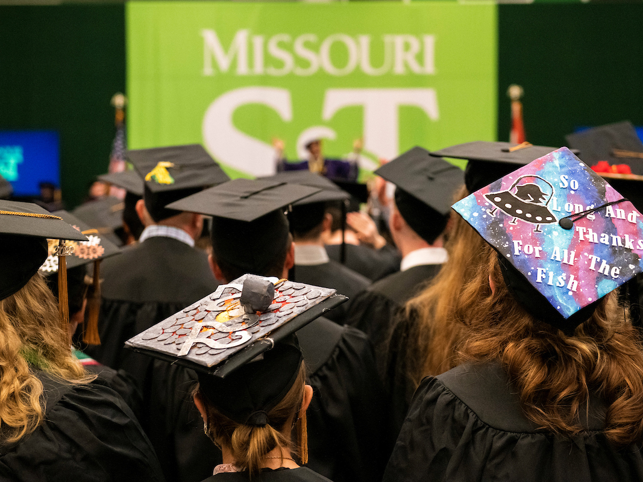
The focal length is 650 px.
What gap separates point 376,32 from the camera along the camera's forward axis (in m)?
10.6

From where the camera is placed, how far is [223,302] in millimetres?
1473

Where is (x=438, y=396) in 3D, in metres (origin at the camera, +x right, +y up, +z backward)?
(0.27, -0.35, -1.47)

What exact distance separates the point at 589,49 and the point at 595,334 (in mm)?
10940

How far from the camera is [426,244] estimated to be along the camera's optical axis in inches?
113

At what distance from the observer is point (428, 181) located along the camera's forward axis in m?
2.98

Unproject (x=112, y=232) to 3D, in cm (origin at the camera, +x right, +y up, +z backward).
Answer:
(-142, 6, -440)

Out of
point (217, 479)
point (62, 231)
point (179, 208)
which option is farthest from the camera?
point (179, 208)

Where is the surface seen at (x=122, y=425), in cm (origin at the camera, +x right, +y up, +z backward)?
(-49, -45, -158)

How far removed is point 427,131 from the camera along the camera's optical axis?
10.5 metres

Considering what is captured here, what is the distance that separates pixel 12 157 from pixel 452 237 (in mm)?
10490

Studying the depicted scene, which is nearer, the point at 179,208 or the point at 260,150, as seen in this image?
the point at 179,208

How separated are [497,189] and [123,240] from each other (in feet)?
12.7

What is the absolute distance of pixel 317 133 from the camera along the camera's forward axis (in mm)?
10586

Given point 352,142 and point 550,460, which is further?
point 352,142

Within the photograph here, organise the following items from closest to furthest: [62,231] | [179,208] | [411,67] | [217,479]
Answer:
1. [217,479]
2. [62,231]
3. [179,208]
4. [411,67]

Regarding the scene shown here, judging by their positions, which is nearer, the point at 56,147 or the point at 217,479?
the point at 217,479

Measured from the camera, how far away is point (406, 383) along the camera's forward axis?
97.3 inches

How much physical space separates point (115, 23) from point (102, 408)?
35.0 feet

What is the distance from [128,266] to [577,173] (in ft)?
6.32

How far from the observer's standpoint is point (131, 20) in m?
10.8

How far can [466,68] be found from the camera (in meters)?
10.6

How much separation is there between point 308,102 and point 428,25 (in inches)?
91.3
